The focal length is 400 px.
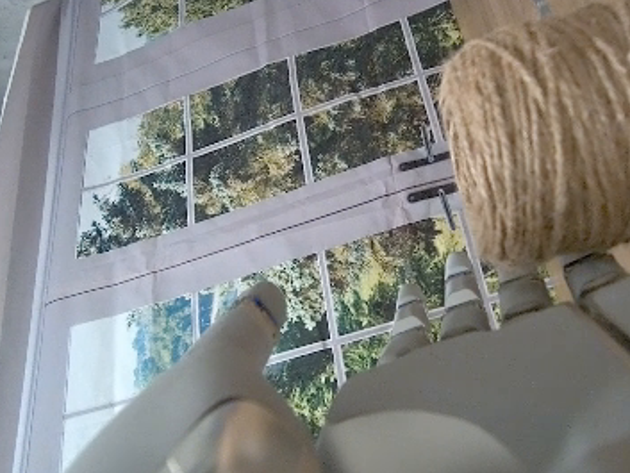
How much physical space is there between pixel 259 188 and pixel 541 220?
22.24 inches

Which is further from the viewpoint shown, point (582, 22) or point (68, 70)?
point (68, 70)

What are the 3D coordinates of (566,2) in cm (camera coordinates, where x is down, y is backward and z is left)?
(-14.0, -23.2, -16.3)

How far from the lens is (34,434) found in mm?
640

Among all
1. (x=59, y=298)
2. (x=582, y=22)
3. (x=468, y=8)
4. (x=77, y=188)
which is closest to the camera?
(x=582, y=22)

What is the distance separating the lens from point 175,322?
0.619 m

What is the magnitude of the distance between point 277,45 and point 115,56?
0.355 metres

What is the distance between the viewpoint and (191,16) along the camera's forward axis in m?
0.820

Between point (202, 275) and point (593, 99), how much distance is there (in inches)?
23.36

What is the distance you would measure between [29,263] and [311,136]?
51.4cm

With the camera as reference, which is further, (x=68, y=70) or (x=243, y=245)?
(x=68, y=70)

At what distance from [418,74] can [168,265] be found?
1.541ft

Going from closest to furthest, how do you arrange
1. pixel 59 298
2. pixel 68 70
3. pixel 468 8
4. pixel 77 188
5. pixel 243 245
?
1. pixel 468 8
2. pixel 243 245
3. pixel 59 298
4. pixel 77 188
5. pixel 68 70

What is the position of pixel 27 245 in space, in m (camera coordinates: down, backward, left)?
(0.013, -0.778, 0.476)

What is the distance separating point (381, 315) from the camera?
0.510m

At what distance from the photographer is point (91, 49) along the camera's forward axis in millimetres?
903

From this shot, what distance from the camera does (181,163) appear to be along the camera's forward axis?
0.713 meters

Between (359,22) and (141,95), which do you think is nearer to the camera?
(359,22)

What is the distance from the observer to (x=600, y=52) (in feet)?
0.280

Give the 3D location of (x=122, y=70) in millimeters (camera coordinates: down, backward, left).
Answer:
(-295, -845, 360)

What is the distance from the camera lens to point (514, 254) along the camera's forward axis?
9.9 centimetres

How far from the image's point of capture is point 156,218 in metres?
0.694

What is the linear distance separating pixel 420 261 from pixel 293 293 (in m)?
0.179
